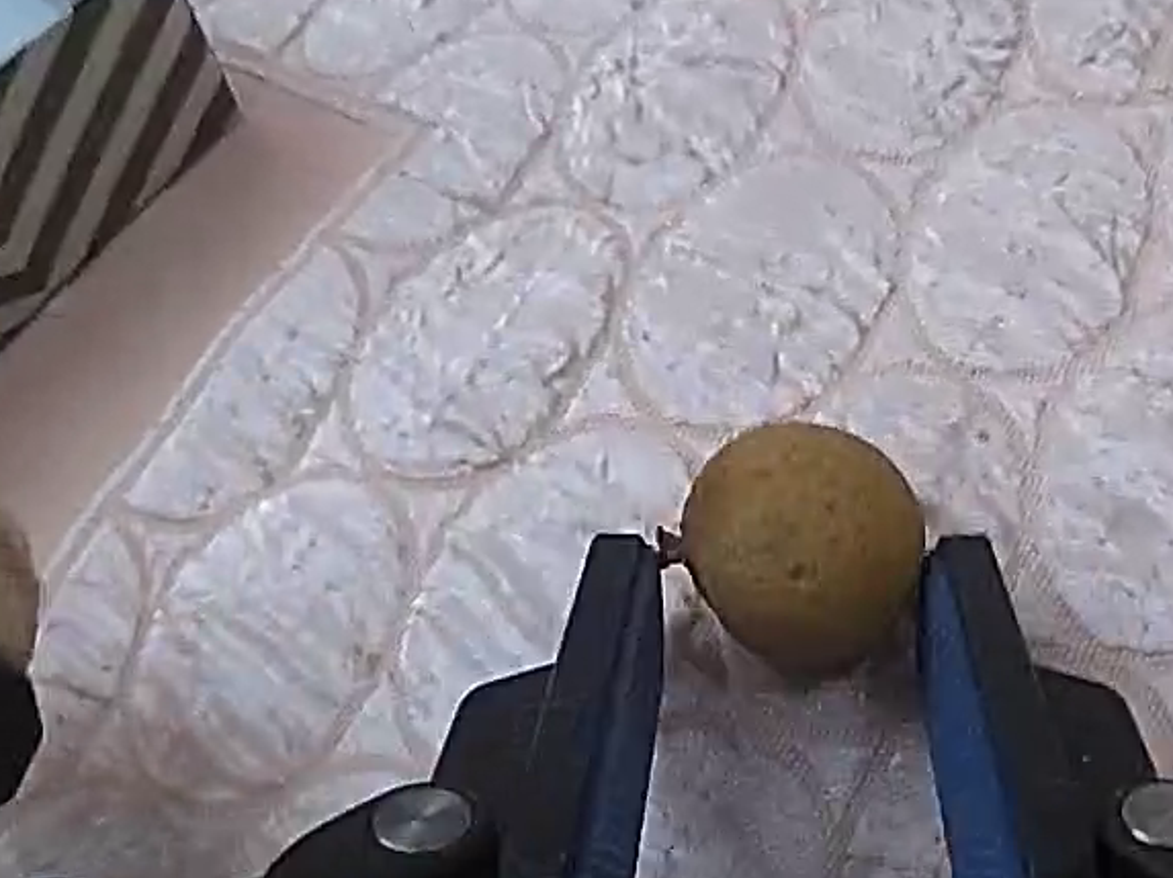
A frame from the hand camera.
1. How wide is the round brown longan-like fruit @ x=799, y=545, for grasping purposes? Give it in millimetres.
Around 25mm, I'd say.
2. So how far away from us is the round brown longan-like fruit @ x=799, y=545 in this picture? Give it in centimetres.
The round brown longan-like fruit @ x=799, y=545 sits about 11.1cm away.
